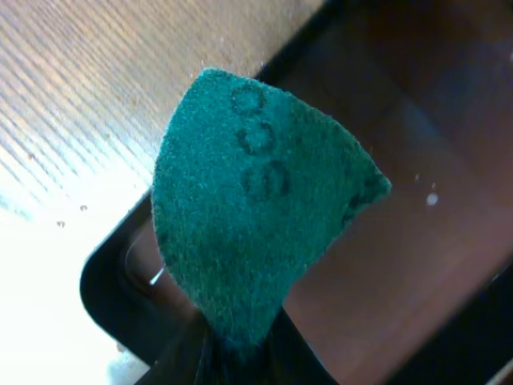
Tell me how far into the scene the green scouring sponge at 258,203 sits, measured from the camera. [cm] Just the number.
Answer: 7.7
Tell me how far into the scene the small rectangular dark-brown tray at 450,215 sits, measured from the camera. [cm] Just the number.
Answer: 20.1
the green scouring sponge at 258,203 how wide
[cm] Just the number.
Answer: 4.6
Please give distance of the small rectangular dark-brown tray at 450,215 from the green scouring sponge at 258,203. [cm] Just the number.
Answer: 17.2
